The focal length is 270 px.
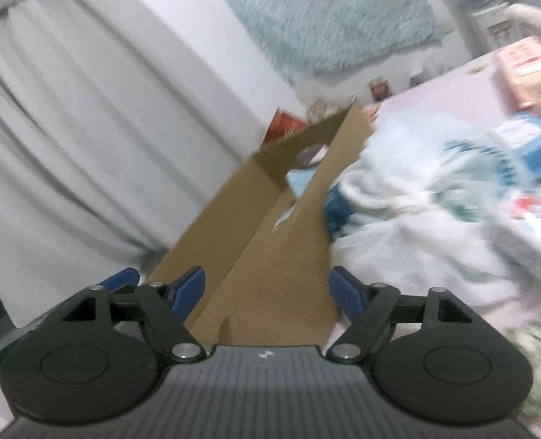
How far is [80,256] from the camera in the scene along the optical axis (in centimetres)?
122.5

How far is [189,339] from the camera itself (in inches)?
2.47

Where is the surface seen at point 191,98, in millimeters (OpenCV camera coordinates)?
(-536, -825, 1659)

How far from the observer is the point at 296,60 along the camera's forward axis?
5.845 feet

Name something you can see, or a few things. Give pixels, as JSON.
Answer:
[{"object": "blue packet", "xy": [528, 146]}]

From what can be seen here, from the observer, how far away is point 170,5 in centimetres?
136.3

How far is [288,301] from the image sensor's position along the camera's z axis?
0.237 m

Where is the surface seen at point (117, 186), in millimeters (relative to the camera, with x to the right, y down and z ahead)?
(-880, -185, 1371)

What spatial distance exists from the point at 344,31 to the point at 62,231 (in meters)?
2.133

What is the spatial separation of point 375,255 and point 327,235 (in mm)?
67

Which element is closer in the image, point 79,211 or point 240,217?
point 240,217

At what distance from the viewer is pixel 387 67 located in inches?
59.92

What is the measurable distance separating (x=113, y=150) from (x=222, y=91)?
2.619ft

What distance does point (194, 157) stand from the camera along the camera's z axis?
1712 millimetres

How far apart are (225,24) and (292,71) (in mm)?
653

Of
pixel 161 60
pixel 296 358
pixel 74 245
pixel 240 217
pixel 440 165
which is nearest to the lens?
pixel 296 358

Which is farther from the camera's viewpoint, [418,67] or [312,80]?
[312,80]

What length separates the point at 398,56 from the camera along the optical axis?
1.419 meters
